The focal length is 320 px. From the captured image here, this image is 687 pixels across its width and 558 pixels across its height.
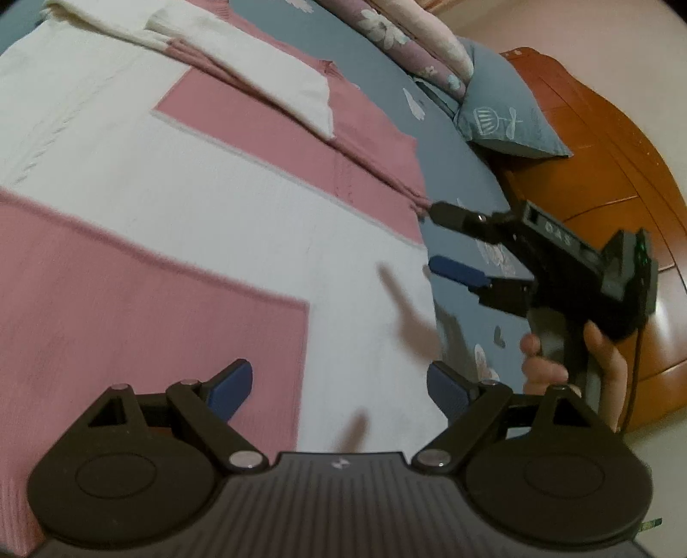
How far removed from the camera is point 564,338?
8.14 inches

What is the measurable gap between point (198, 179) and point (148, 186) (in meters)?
0.03

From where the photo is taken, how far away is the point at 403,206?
0.33 metres

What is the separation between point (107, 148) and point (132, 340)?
0.11 meters

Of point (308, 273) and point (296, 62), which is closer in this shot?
point (308, 273)

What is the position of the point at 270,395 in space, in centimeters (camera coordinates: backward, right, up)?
(-15.5, -3.5, -5.3)

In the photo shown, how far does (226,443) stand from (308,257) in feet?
0.51

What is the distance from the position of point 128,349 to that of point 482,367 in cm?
35.7

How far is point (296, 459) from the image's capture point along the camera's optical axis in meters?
0.06

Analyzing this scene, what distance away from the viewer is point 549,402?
7.7 centimetres

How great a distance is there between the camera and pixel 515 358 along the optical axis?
450 mm

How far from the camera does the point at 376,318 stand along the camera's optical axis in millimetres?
235

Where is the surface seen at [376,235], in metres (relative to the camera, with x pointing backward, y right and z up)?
(-0.278, 0.032, 0.049)

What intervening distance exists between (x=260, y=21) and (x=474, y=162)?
706mm

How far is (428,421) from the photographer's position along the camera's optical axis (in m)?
0.23

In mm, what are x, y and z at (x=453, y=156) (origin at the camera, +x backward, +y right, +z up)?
(-662, 262, 308)

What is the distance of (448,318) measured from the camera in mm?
326

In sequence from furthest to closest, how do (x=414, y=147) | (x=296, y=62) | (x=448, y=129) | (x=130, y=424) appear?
(x=448, y=129), (x=414, y=147), (x=296, y=62), (x=130, y=424)

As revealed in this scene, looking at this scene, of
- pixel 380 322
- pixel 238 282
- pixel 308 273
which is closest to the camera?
pixel 238 282

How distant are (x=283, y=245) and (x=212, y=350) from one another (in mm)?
84

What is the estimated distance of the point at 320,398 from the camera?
175 mm

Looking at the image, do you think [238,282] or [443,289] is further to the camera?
[443,289]

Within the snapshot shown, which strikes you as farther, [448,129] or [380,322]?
[448,129]
